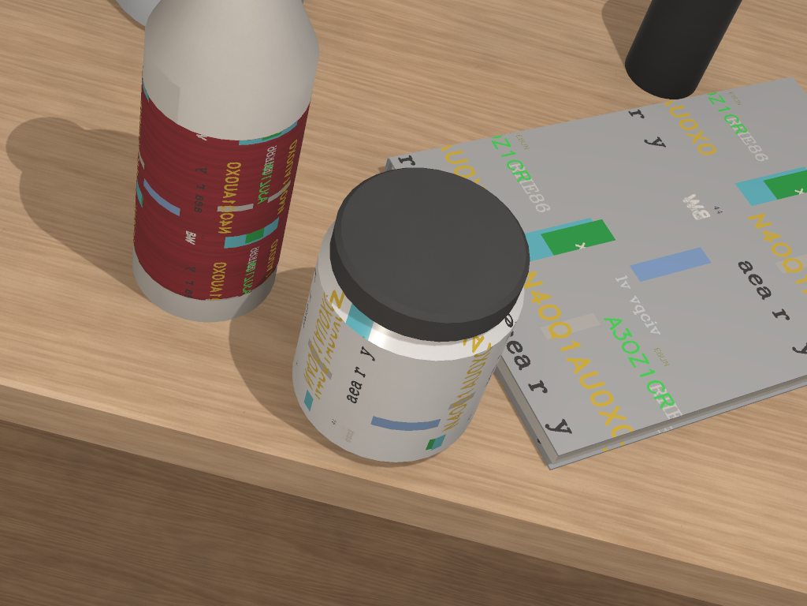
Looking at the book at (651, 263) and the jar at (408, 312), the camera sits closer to the jar.
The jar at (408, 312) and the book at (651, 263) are 0.19 meters apart.
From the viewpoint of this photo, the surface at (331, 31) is 0.64 meters away.
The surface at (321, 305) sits 0.45 meters from the camera.
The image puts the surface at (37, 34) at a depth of 0.60 meters.
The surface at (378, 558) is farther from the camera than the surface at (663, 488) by 0.65 meters.
